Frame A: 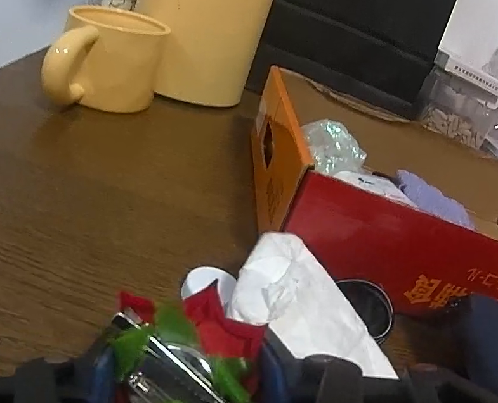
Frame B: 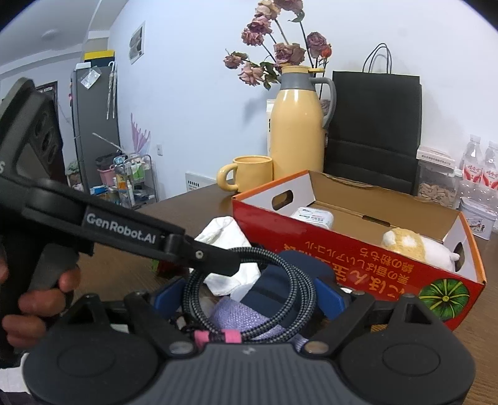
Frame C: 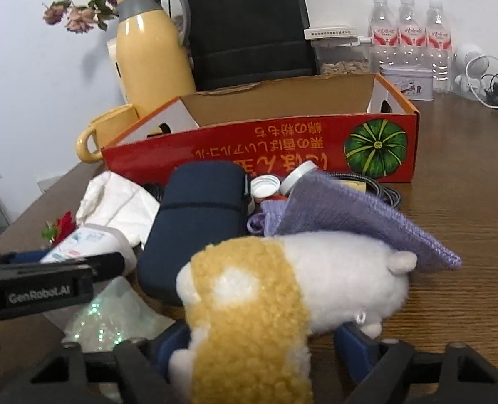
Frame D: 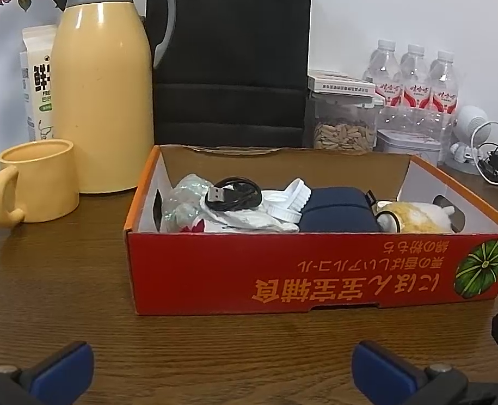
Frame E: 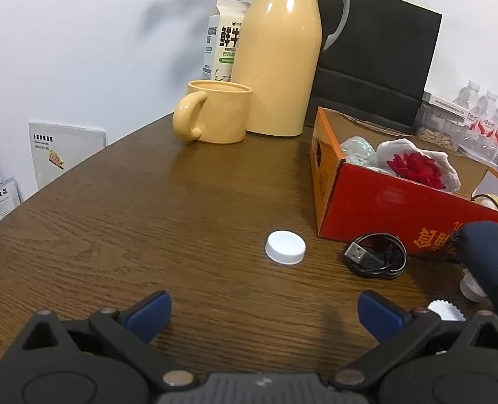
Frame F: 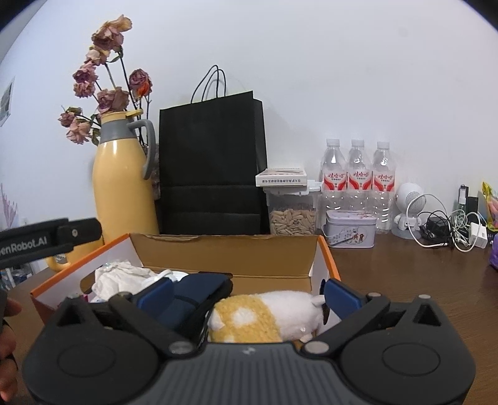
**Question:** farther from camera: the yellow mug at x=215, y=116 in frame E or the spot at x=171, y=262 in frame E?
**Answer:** The yellow mug at x=215, y=116 in frame E

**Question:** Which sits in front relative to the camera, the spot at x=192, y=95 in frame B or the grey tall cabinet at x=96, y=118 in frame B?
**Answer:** The spot at x=192, y=95 in frame B

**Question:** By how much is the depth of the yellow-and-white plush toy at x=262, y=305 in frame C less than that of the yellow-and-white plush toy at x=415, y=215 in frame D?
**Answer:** 23.2 cm

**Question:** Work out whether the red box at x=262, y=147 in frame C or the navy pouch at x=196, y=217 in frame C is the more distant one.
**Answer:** The red box

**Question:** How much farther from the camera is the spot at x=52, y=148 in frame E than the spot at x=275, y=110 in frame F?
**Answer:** 37.7 cm

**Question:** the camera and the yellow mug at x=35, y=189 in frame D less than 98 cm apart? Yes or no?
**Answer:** Yes

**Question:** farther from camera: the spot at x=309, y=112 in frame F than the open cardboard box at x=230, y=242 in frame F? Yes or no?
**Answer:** Yes

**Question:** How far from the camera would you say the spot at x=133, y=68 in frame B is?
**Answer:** 159.8 cm

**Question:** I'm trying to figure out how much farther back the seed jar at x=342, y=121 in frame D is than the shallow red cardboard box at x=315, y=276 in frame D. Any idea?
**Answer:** 35.0 cm

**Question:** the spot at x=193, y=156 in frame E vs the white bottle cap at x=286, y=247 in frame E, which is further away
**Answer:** The spot at x=193, y=156 in frame E

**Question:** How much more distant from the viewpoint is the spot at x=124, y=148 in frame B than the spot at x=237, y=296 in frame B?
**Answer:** 202.4 cm

